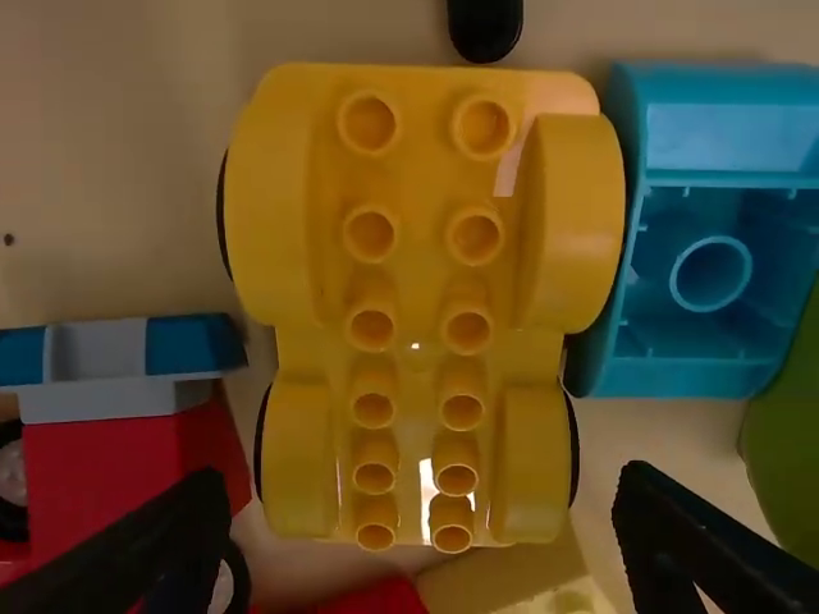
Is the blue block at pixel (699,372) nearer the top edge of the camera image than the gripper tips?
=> yes
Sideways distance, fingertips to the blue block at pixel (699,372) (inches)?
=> right by 2.0in
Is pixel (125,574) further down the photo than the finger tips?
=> yes
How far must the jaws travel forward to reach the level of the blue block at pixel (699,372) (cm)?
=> approximately 0.8cm
